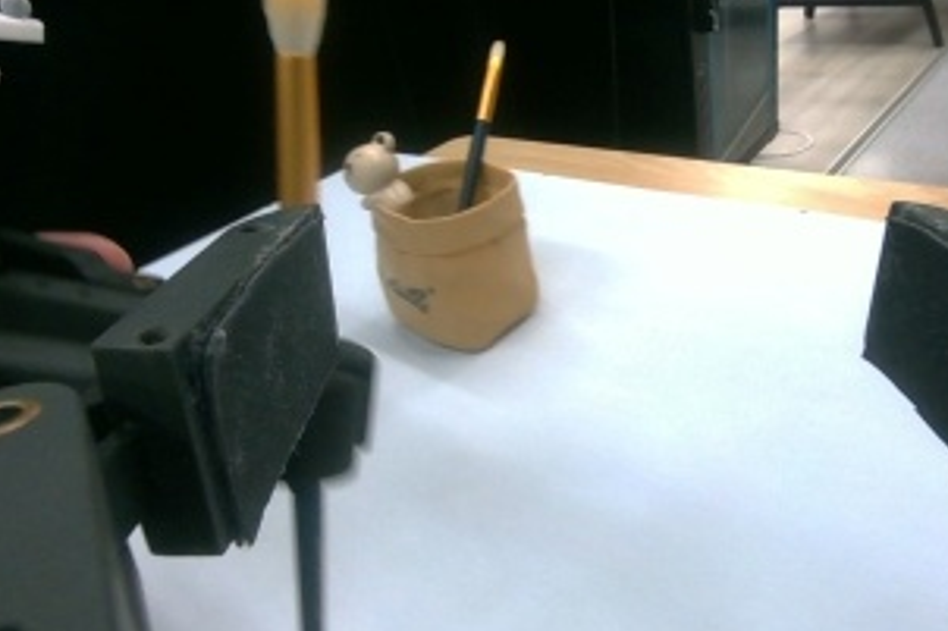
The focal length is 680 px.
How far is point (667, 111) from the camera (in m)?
1.525
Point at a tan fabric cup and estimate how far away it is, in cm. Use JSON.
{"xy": [450, 262], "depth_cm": 32.0}
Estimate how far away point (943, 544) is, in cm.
21.5
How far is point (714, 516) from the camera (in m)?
0.238
